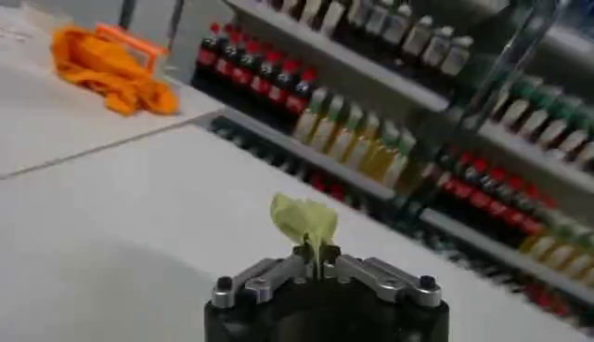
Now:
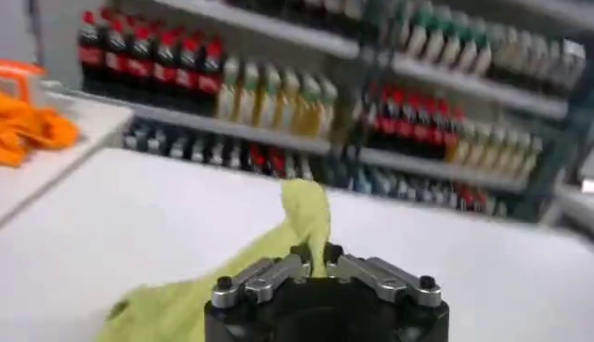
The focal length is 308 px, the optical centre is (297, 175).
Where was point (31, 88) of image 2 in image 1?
[156, 65]
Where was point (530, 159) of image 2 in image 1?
out of view
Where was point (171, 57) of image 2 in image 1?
[269, 73]
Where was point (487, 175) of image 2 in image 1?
[571, 282]
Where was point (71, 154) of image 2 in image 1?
[166, 121]
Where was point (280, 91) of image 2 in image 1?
[359, 127]
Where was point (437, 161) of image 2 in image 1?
[510, 247]
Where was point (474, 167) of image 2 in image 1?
[555, 268]
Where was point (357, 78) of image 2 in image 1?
[440, 134]
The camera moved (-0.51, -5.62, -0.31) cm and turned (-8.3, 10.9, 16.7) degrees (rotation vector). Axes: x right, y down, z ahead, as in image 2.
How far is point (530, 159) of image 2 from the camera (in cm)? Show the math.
Match in image 1: out of view, so can't triangulate
Estimated depth ≈ 138.1 cm
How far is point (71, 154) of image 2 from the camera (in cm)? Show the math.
Match in image 1: (166, 121)
Lens distortion: small
Without the rotation = (166, 121) rotated by (8.3, -10.9, -16.7) degrees = (66, 121)
Disparity in y = 121 - 154 = -33 px
Pixels from centre = 121 - 175 = -54 px
Depth = (focal length · move down - pixels from centre · move ahead) / disparity = (308 · (-5.62) - (-54) · (-0.31)) / (-33) = (-1730.96 - 16.74) / (-33) = -1747.7 / (-33) = 53.0 cm
